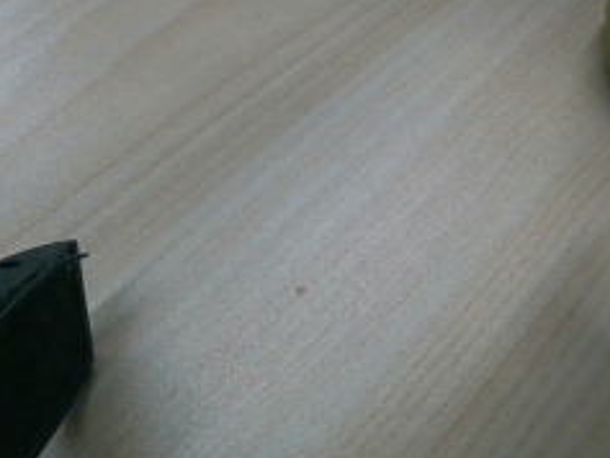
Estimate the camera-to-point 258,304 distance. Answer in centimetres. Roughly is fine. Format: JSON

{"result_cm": 10}

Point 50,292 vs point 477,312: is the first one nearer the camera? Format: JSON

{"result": true}

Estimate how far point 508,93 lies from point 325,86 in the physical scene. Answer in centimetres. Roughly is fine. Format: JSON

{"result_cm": 4}

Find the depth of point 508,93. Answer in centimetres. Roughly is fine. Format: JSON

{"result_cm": 12}

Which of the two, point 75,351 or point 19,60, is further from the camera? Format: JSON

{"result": "point 19,60"}

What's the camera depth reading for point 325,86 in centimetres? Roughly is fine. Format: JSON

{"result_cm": 12}

